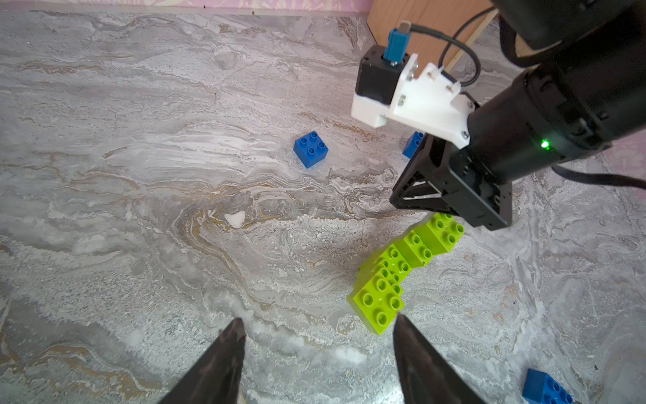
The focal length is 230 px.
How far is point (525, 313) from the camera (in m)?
0.29
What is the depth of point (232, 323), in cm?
8.9
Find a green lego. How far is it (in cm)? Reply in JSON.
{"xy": [375, 300], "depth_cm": 17.6}
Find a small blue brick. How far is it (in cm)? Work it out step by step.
Pixel: (310, 149)
Edge pixels: (302, 137), (319, 161)
Apparent span = √((319 − 302)² + (161 − 137)²) = 29 px
True span ≈ 3.5 cm
Distance from the camera = focal length × true span ÷ apparent span = 230 × 3.5 ÷ 29 = 27.8 cm
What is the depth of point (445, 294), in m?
0.28
